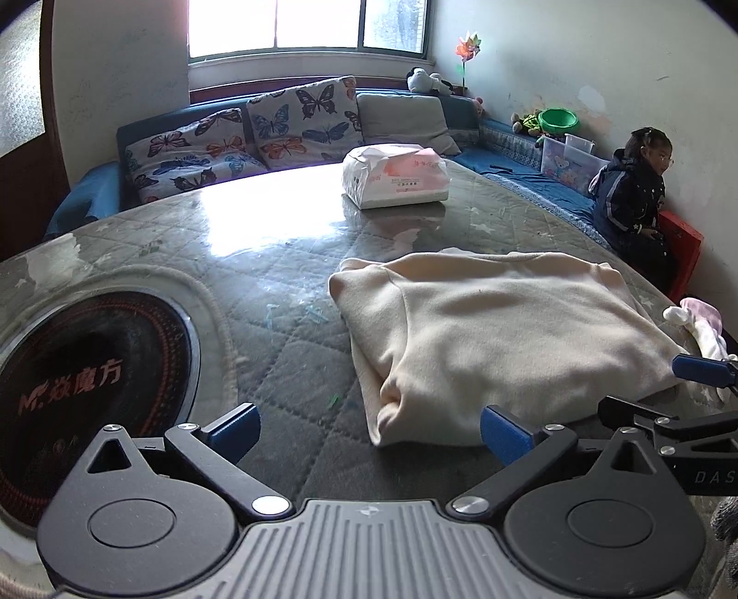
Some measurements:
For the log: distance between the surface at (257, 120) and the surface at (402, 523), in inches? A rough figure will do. 72 inches
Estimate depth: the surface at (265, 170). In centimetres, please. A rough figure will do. 146 centimetres
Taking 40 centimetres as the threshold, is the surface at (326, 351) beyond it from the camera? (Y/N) N
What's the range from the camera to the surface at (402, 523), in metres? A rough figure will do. 0.06 metres
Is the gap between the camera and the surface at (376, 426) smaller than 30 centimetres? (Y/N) Y
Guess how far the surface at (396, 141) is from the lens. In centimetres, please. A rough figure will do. 175 centimetres
